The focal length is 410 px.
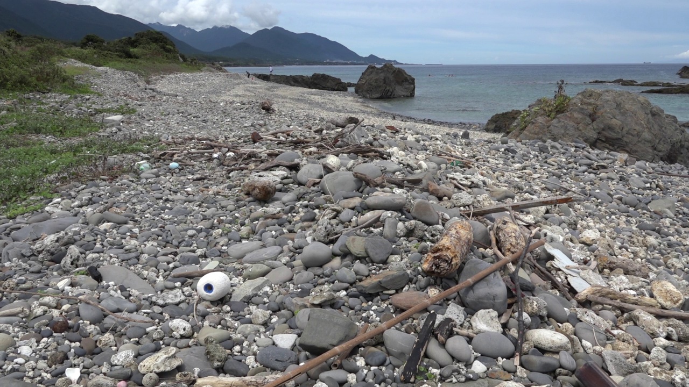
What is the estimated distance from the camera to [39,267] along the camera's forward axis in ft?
12.6

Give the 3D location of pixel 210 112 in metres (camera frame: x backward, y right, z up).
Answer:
(-12.55, -4.10, 2.50)

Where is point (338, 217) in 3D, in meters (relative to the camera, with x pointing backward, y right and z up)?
(-4.47, -0.07, -0.26)

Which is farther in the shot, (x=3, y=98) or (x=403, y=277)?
(x=3, y=98)

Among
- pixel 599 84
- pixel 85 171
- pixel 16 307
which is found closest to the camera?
pixel 16 307

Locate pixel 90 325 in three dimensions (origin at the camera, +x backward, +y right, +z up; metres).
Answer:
(-3.04, -1.88, -0.98)

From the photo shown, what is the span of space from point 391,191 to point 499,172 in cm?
346

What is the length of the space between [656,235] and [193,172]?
6.99 meters

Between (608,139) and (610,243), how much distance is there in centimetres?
773

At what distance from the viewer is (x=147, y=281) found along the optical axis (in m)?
3.75

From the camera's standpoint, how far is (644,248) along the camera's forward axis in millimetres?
5238

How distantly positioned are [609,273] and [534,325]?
1799mm

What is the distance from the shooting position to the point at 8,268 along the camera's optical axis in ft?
12.6

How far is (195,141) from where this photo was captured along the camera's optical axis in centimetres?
845

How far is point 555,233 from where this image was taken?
193 inches

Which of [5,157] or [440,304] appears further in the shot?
[5,157]

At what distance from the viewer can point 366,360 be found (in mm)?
2803

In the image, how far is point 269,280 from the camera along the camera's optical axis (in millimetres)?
3719

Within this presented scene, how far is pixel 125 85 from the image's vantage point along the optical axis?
19516 mm

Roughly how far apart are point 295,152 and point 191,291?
3.25m

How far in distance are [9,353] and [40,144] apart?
23.0 feet

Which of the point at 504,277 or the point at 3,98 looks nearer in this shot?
the point at 504,277

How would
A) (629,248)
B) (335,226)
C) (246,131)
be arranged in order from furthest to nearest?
(246,131)
(629,248)
(335,226)
